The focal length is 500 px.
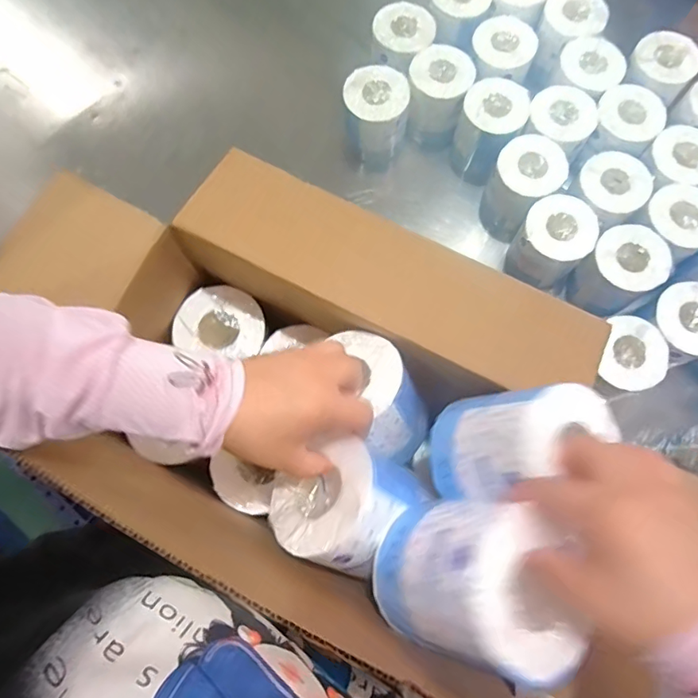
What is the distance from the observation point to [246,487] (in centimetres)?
49.7

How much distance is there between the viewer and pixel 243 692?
214 millimetres

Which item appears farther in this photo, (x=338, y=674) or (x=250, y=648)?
(x=338, y=674)

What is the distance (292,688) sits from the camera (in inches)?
9.15

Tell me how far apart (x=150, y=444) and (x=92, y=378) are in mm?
226

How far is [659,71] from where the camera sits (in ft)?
2.477

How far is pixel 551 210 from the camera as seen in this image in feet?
2.275

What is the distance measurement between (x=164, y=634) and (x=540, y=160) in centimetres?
73.1

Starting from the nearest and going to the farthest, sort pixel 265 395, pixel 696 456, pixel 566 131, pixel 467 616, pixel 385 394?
pixel 467 616, pixel 265 395, pixel 385 394, pixel 696 456, pixel 566 131

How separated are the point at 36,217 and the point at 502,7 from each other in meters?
0.780

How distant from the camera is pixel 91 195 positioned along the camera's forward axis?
1.403 feet

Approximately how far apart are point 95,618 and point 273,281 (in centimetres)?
32.9

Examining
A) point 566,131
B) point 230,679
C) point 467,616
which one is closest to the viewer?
point 230,679

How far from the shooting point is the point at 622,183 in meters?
0.705

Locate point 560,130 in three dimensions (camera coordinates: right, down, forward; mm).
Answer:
(312, -323, 734)

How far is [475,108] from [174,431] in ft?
2.182

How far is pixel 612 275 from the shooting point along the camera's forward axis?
0.678 metres

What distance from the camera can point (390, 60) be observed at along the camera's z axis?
2.641ft

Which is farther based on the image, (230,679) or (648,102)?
(648,102)

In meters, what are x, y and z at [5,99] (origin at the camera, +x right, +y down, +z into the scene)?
(-0.604, -0.438, 0.873)

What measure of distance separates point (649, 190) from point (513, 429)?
555mm

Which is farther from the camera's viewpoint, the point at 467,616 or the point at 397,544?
the point at 397,544

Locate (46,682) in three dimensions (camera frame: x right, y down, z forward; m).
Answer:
(-0.099, 0.109, 0.162)
